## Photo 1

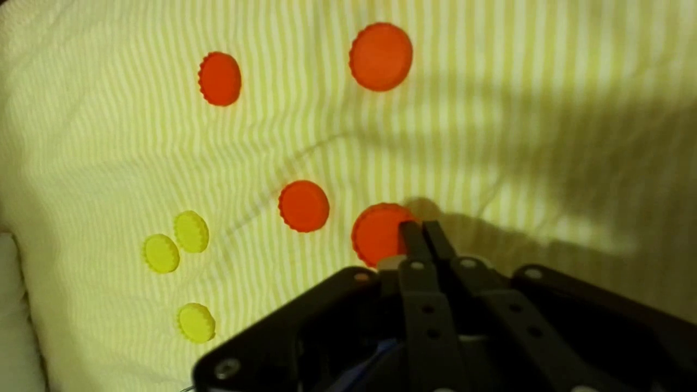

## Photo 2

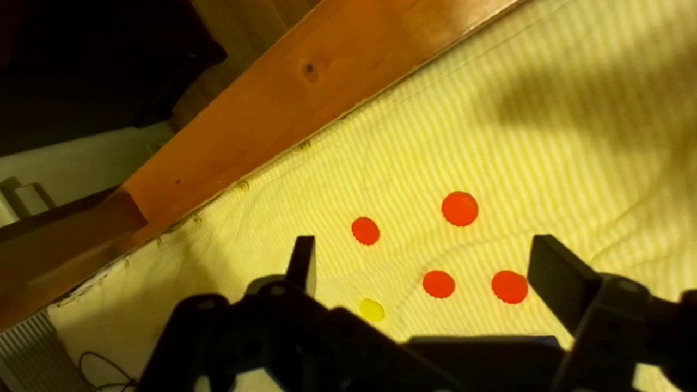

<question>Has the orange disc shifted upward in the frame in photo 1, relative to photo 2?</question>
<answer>yes</answer>
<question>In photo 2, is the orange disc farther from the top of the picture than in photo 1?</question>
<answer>yes</answer>
